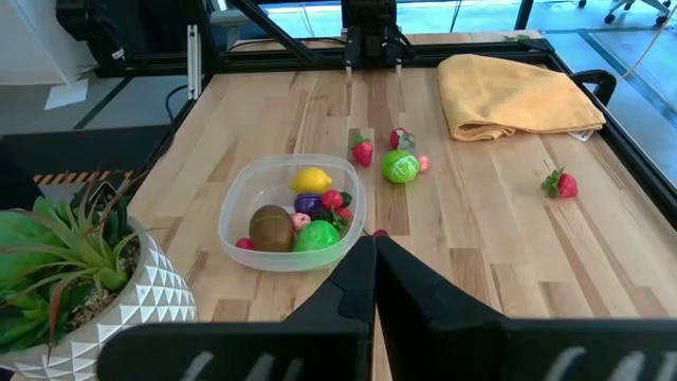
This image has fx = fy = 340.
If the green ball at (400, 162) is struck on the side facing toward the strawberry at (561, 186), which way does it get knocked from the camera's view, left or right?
left
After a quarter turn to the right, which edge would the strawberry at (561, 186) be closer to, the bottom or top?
bottom
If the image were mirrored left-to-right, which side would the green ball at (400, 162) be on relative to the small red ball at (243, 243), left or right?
left
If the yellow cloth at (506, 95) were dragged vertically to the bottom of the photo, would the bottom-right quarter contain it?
yes
